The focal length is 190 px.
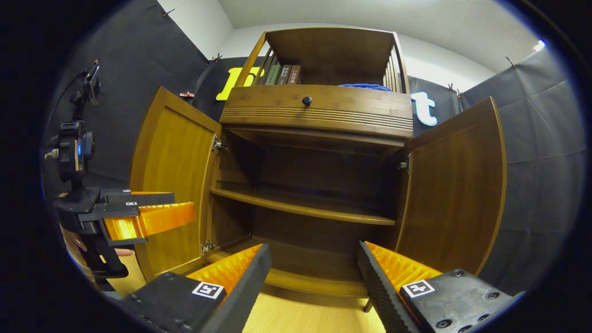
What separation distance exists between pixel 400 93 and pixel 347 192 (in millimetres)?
508

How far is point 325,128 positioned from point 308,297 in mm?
595

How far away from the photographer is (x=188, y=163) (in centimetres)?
40.8

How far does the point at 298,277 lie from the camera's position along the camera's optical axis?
0.497 meters

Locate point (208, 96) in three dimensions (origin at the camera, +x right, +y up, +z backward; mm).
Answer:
(-582, 511, -1021)

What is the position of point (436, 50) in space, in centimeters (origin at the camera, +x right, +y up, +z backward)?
(182.3, 177.0, -140.1)

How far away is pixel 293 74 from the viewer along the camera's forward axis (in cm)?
77.3

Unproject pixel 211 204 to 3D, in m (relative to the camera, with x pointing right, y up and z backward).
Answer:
(-0.263, -0.134, -0.517)

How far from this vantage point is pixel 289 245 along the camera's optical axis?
30.22 inches

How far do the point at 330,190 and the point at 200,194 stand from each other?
527 millimetres

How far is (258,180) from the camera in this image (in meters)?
0.844

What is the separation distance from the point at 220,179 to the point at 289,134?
0.913ft

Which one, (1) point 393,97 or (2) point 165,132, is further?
(1) point 393,97

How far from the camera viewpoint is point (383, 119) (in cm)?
40.8

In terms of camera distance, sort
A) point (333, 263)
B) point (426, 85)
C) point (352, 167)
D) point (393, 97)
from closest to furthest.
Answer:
point (393, 97)
point (333, 263)
point (352, 167)
point (426, 85)

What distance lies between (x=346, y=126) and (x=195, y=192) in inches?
17.39

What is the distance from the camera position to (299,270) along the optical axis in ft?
1.810

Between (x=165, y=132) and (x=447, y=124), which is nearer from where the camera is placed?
(x=447, y=124)

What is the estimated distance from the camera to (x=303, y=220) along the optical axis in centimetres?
78.2

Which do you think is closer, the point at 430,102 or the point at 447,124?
the point at 447,124

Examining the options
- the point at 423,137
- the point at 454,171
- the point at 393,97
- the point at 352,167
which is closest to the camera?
the point at 454,171

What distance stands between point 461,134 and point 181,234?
2.063 ft

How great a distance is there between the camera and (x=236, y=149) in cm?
62.4
